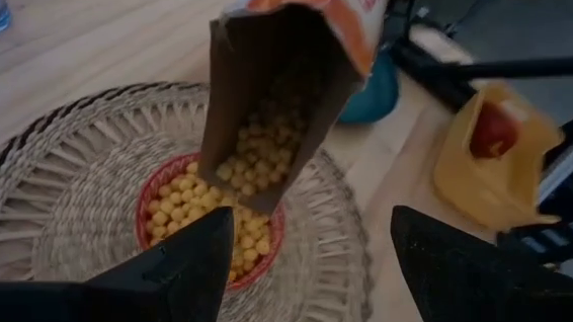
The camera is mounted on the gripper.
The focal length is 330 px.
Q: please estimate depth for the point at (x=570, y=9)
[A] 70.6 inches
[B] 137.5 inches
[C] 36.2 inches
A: B
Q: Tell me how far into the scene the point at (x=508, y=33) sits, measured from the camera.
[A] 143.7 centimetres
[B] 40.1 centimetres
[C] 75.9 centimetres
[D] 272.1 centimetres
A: D
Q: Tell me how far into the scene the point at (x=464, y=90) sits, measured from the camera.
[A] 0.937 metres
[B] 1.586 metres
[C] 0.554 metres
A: C
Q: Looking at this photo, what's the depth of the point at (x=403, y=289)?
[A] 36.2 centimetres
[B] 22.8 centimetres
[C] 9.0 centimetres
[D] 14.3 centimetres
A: A
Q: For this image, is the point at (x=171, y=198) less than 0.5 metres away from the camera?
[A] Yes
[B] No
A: A
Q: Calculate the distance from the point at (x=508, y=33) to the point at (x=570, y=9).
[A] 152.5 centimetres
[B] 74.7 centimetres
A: A
